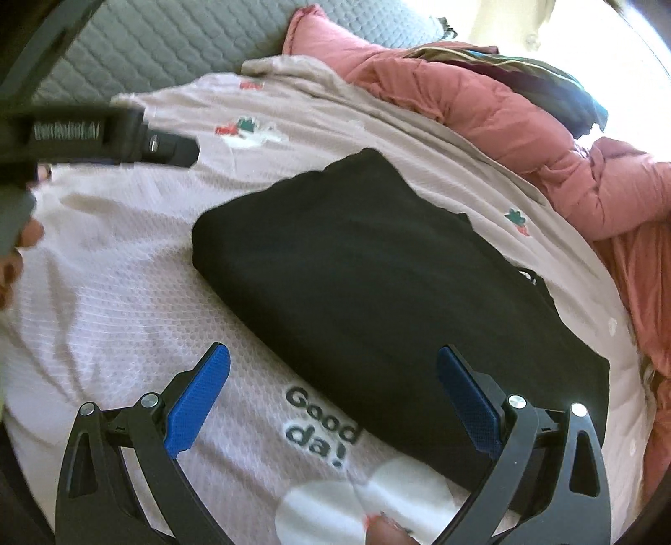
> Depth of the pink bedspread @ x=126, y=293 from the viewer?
It's roughly 4.6 inches from the lens.
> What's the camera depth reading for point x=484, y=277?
About 8.2 inches.
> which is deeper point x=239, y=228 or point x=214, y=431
That's point x=239, y=228.
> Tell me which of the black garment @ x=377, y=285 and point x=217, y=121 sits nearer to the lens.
The black garment @ x=377, y=285 is the nearer one.
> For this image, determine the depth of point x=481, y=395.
Approximately 2.8 inches.
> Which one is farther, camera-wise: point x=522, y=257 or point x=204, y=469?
Point x=522, y=257 lies farther out.
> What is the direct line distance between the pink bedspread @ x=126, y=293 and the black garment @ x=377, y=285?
I'd say 6.1 inches.
